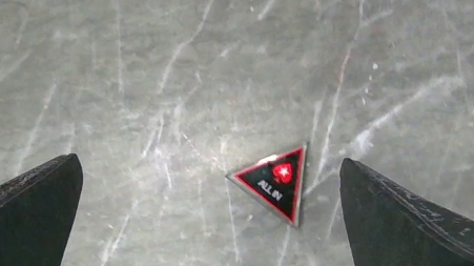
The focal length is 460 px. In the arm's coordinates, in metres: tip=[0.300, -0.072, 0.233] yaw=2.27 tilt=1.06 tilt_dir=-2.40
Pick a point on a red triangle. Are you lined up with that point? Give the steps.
Red triangle: at (272, 182)
Going straight down, the gripper lands at: (243, 181)
Gap right in the picture ~ 0.023 m
Gap up in the picture ~ -0.001 m
Picture right, in the arm's axes = (cos(yaw), sin(yaw)) = (cos(2.27), sin(2.27)) = (-0.644, 0.765)
Picture up, in the arm's axes = (-sin(yaw), cos(yaw)) = (-0.765, -0.644)
Move = gap right * picture right + gap up * picture up = 0.023 * (-0.644, 0.765) + (-0.001) * (-0.765, -0.644) = (-0.014, 0.018) m
Goal = tip + move = (0.300, -0.072) + (-0.014, 0.018) = (0.286, -0.054) m
Distance to move = sqrt((-0.014)**2 + 0.018**2) = 0.023 m
Lined up (within 0.02 m)? 0.023 >= 0.02, so no
